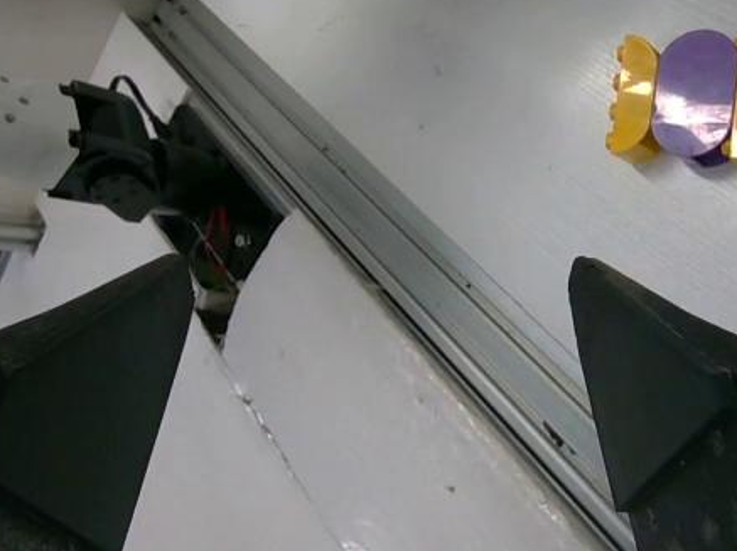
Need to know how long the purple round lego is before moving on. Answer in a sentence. That's around 6.3cm.
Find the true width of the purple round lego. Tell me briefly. About 3.6cm.
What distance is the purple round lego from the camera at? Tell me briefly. Depth: 31.8cm.
